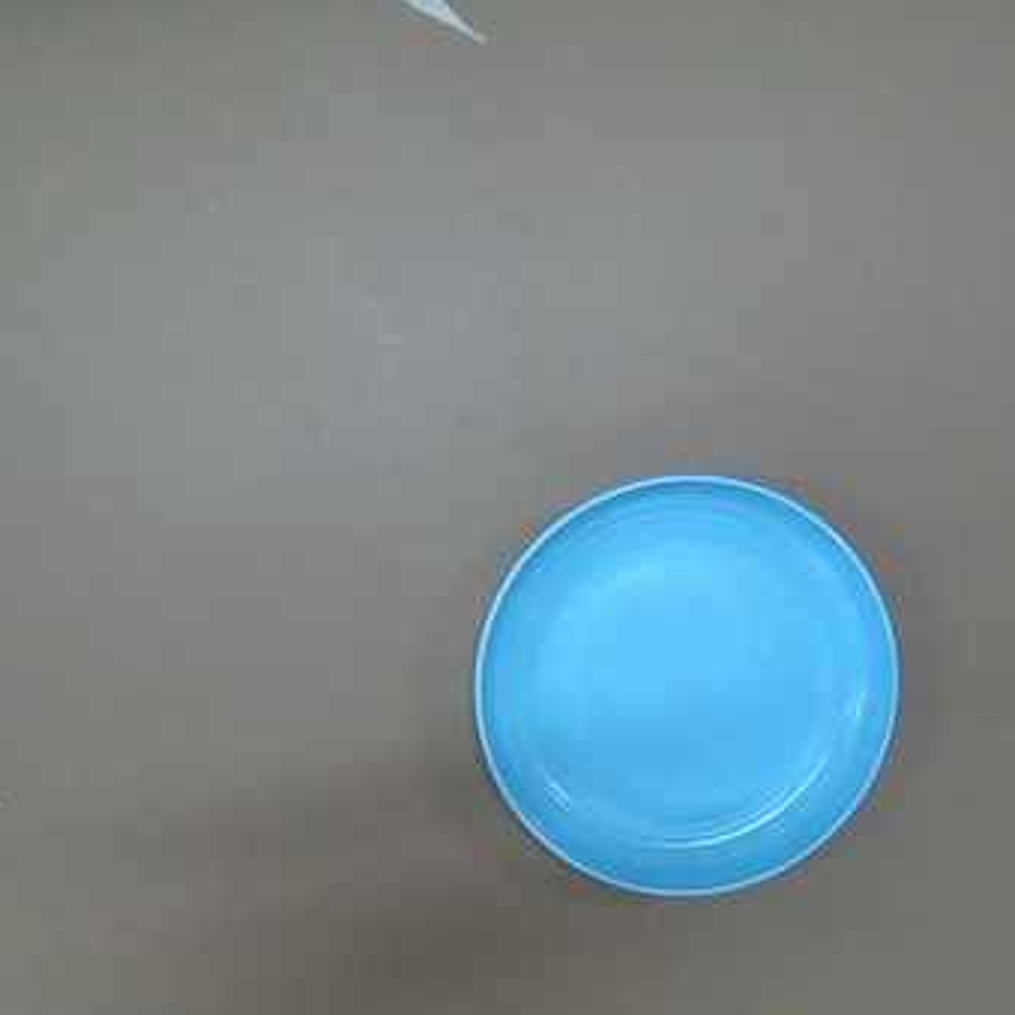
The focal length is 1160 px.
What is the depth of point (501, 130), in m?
0.531
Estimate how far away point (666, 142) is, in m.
0.534
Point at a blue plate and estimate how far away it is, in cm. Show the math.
Pixel: (690, 657)
Edge pixels: (477, 685), (896, 685)
Size in pixels = 896 − 477 = 419 px
Physical size ≈ 19.5 cm
Distance from the camera = focal length × physical size / size in pixels = 1160 × 19.5 / 419 = 54.0 cm
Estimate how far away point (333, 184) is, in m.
0.533
